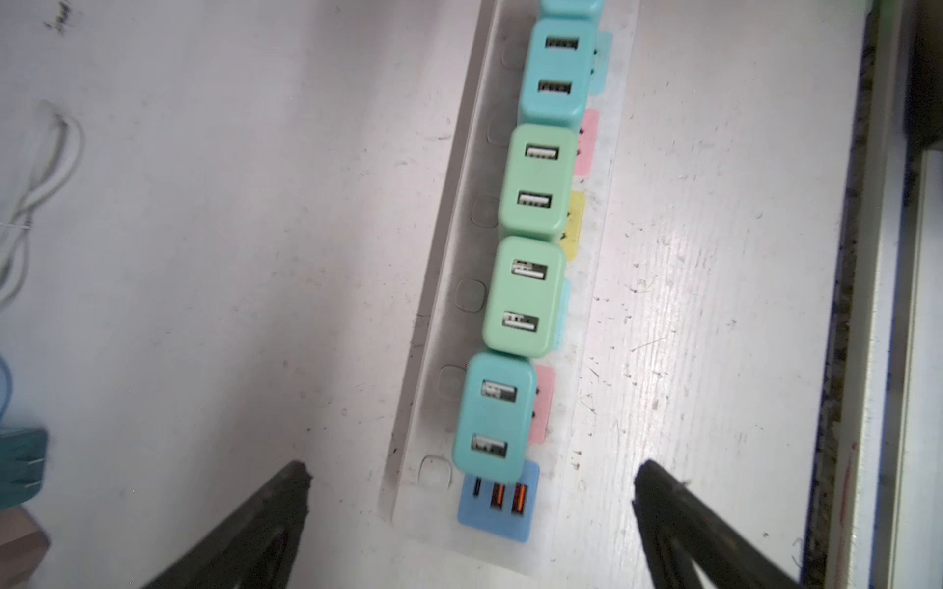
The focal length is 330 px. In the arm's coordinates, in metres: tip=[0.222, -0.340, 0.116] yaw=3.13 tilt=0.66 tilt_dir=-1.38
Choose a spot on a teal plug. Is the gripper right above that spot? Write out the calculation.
Teal plug: pixel (494, 413)
Where the gripper would land: (476, 453)
Error right in the image ≈ 0.006 m
Error up in the image ≈ 0.013 m
Image right, in the arm's axes = (cos(yaw), sin(yaw)) = (cos(3.13), sin(3.13)) = (-1.000, 0.012)
Image up, in the arm's axes = (-sin(yaw), cos(yaw)) = (-0.012, -1.000)
Move = error right × image right + error up × image up = 0.006 × (-1.000, 0.012) + 0.013 × (-0.012, -1.000) = (-0.006, -0.013) m
Target = tip + move = (0.222, -0.340) + (-0.006, -0.013) = (0.216, -0.353) m
Distance to move = √((-0.006)² + (-0.013)²) = 0.014 m
Lined up (within 0.02 m)? 0.014 < 0.02, so yes
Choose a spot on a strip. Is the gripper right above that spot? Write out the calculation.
Strip: pixel (433, 327)
Where the gripper would land: (476, 453)
Error right in the image ≈ -0.028 m
Error up in the image ≈ 0.045 m
Image right, in the arm's axes = (cos(yaw), sin(yaw)) = (cos(3.13), sin(3.13)) = (-1.000, 0.012)
Image up, in the arm's axes = (-sin(yaw), cos(yaw)) = (-0.012, -1.000)
Move = error right × image right + error up × image up = -0.028 × (-1.000, 0.012) + 0.045 × (-0.012, -1.000) = (0.027, -0.045) m
Target = tip + move = (0.222, -0.340) + (0.027, -0.045) = (0.249, -0.385) m
Distance to move = √(0.027² + (-0.045)²) = 0.052 m
Lined up (within 0.02 m)? 0.052 ≥ 0.02, so no
